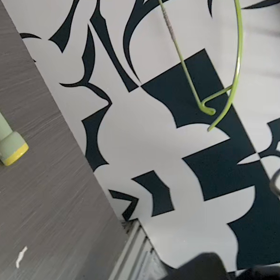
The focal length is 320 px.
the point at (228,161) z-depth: 27.5 inches
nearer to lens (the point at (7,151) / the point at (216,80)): the point at (7,151)
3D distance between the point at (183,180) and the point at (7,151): 16.1 inches
